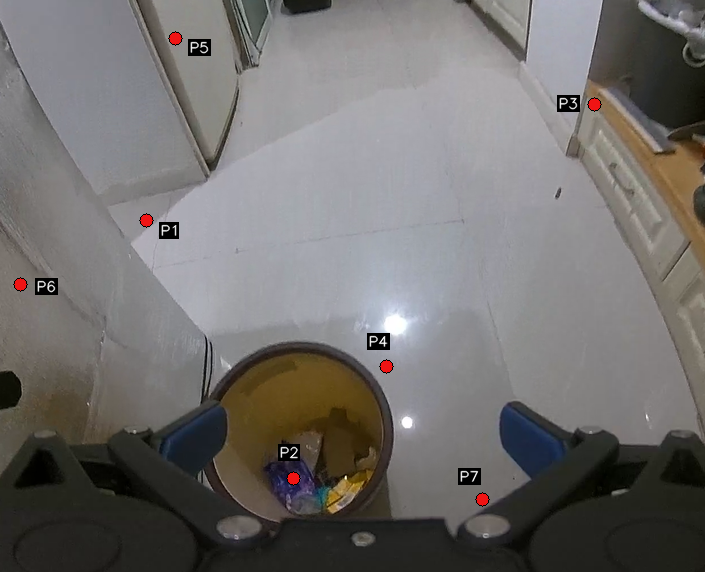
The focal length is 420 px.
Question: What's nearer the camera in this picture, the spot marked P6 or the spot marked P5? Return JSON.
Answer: {"result": "spot marked P6"}

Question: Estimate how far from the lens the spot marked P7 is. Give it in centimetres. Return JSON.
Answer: {"result_cm": 63.6}

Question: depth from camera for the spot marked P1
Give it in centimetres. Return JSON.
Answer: {"result_cm": 114.0}

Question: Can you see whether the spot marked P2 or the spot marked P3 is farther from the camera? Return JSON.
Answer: {"result": "spot marked P3"}

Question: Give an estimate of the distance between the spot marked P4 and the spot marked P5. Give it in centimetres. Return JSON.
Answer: {"result_cm": 98.0}

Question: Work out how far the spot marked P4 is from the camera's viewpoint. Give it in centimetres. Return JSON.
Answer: {"result_cm": 80.1}

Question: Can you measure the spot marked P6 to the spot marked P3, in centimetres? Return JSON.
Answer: {"result_cm": 117.4}

